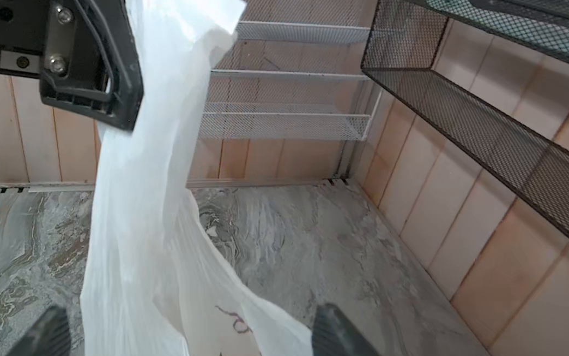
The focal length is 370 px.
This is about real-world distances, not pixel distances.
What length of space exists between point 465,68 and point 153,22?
553 millimetres

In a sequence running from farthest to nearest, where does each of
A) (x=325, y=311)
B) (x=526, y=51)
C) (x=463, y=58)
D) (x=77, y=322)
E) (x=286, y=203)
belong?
1. (x=286, y=203)
2. (x=463, y=58)
3. (x=526, y=51)
4. (x=77, y=322)
5. (x=325, y=311)

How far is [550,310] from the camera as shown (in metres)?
0.517

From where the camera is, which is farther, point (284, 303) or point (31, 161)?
point (31, 161)

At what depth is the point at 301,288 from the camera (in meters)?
0.558

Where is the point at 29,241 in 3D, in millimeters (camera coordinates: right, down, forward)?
(-378, 92, 489)

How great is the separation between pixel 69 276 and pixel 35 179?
26.1 centimetres

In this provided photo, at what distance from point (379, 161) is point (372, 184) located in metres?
0.044

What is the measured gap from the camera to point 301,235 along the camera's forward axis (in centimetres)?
63.8

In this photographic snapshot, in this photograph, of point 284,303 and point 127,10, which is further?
point 284,303

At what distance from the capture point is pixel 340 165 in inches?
31.48

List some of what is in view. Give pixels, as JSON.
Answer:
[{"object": "bag handle", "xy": [173, 33]}]

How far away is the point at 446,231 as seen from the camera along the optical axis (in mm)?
632

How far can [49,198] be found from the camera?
0.556 m

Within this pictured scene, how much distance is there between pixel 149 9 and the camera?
104 millimetres

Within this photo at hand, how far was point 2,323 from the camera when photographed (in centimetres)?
40.0

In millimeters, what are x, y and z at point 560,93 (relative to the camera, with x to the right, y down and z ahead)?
(291, -92, 478)

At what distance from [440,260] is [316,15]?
0.393 m
